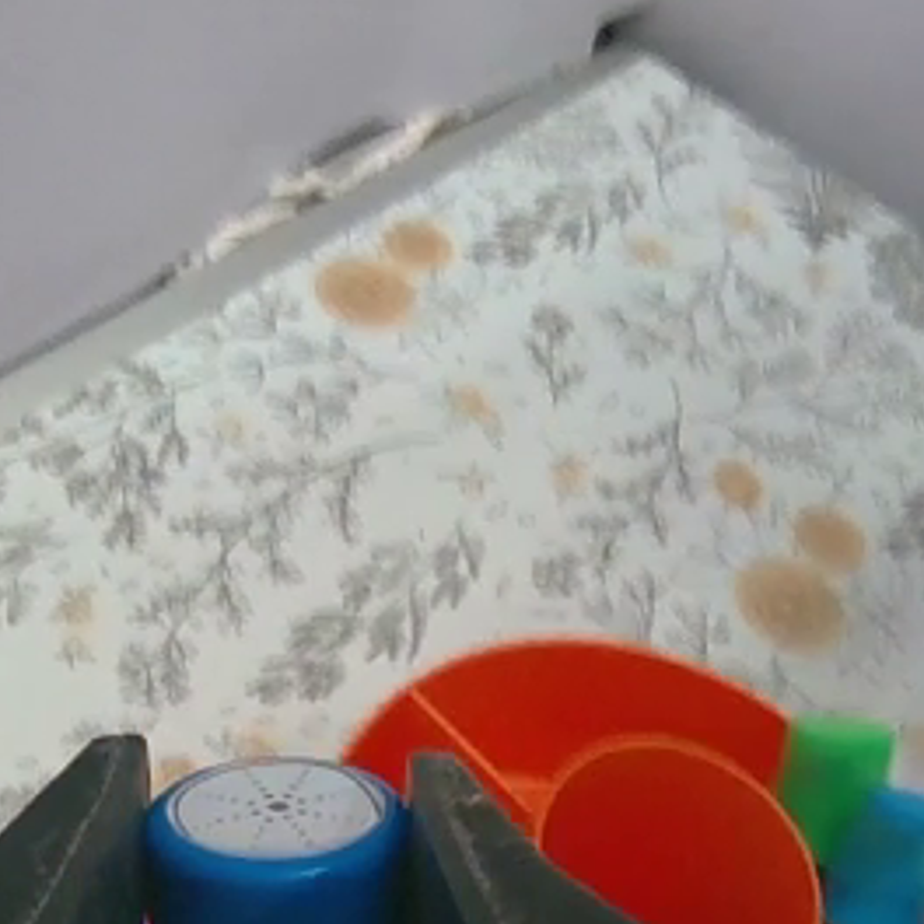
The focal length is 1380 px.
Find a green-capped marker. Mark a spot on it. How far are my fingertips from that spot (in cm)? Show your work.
Where the fingertips would meet: pixel (274, 777), depth ≈ 14.9 cm
Green-capped marker: pixel (841, 754), depth ≈ 31.3 cm
Forward = object depth - fingertip depth = 31.3 - 14.9 = 16.4 cm
Right of the fingertips ≈ 12.8 cm
Down from the fingertips ≈ 1.5 cm
Distance = √(forward² + right² + down²) = √(16.4² + 12.8² + 1.5²) = 20.9 cm
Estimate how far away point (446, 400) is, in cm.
52.1
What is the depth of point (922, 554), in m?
0.515
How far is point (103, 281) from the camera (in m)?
0.541
